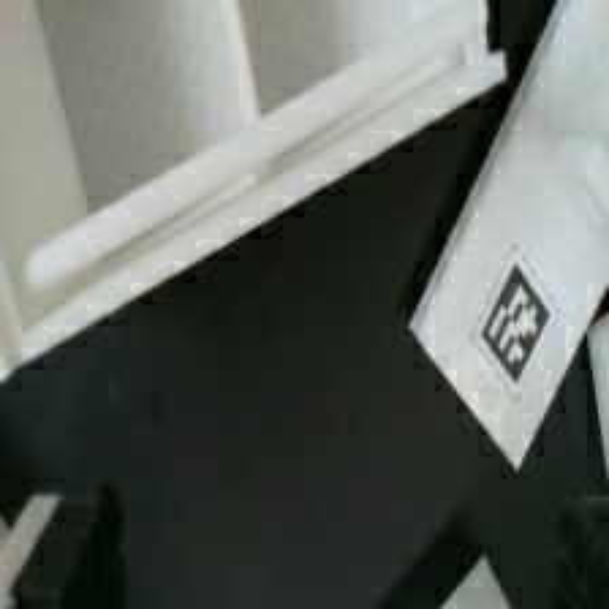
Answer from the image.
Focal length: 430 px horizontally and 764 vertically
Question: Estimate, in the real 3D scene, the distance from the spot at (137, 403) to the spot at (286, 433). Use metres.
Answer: 0.059 metres

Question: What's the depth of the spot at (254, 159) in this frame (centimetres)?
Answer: 9.7 centimetres

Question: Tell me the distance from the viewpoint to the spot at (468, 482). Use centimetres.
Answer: 18.7 centimetres

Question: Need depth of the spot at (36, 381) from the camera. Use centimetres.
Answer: 16.3 centimetres

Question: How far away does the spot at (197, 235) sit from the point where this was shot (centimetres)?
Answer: 9.5 centimetres

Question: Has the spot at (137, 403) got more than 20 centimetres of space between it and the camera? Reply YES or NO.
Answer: NO

